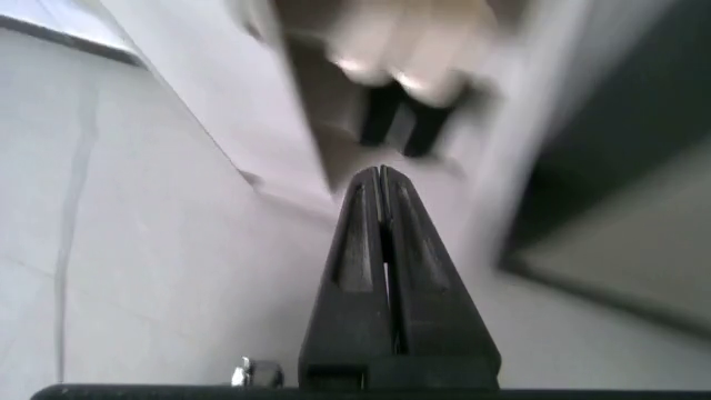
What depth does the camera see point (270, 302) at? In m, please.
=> 1.074 m
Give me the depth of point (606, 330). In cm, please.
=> 95.1 cm
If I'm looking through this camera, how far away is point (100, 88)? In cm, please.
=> 143.4 cm
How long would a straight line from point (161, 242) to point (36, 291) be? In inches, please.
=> 16.7 in
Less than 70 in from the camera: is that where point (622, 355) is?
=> yes
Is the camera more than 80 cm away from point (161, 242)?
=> yes
